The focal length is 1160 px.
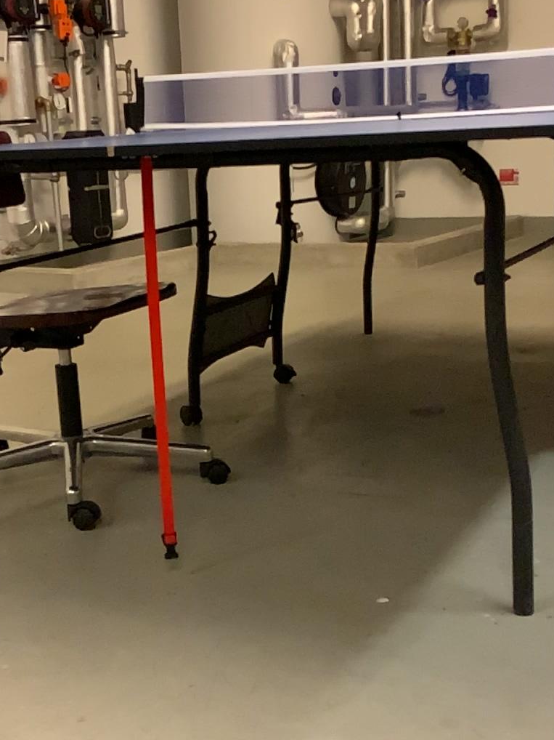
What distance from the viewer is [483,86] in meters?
2.61

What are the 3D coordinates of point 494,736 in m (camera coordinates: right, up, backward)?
(0.27, -0.46, -1.46)

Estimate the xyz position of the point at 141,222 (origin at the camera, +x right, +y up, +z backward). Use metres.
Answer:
(-0.29, 0.32, -2.50)

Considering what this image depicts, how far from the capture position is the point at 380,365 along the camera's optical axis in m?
3.62

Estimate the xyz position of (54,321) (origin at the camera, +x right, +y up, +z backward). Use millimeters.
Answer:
(-469, 102, -2417)

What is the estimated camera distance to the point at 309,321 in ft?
14.0

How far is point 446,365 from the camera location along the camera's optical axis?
3.62 metres

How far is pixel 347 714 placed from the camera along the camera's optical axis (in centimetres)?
153

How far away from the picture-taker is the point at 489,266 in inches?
71.4

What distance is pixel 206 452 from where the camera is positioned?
275 centimetres

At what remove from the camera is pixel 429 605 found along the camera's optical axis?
1867 millimetres

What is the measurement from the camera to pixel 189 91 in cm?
319

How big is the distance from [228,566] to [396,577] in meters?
0.30
